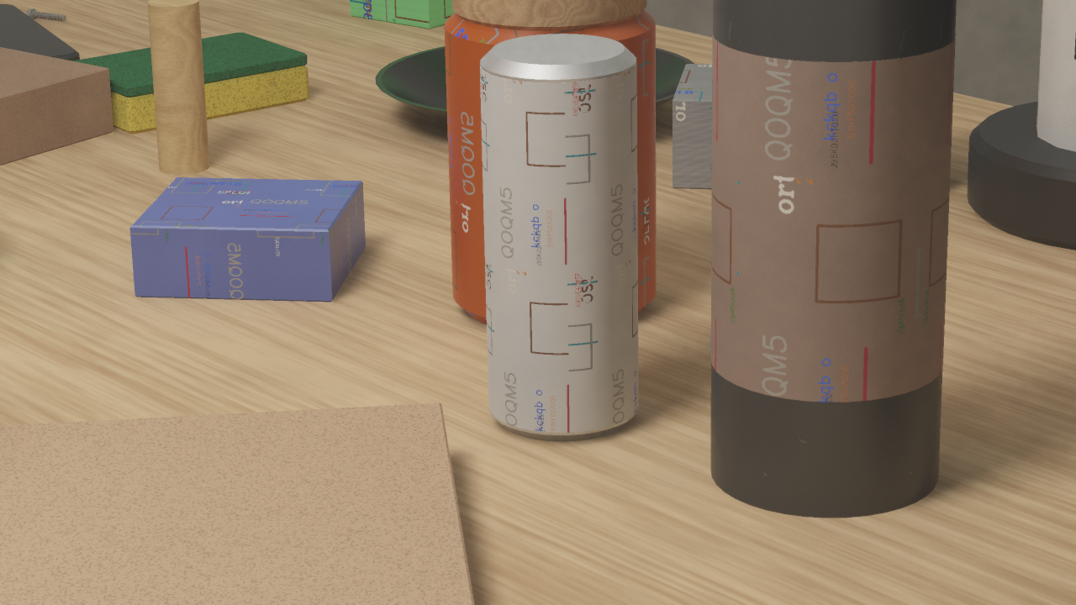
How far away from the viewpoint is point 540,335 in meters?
0.850

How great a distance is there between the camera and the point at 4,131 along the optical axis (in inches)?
47.48

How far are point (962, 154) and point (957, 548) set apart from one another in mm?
451

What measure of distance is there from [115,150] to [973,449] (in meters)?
0.535

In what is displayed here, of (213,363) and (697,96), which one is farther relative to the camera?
(697,96)

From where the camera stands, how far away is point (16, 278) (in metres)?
1.046

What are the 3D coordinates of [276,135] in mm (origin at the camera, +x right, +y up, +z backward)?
(-131, 84, -1252)

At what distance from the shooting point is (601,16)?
930mm

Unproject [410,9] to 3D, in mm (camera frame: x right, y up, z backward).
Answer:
(-75, 173, -1473)

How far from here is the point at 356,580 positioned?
2.347 feet

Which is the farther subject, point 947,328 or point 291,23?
point 291,23

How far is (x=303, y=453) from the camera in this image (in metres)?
0.805

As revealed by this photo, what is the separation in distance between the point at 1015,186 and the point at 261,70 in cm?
42.2

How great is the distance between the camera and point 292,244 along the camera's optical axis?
1003 millimetres

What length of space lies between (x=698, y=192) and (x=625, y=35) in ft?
0.721

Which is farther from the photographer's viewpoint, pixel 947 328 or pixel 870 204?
pixel 947 328

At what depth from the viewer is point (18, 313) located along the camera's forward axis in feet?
3.294
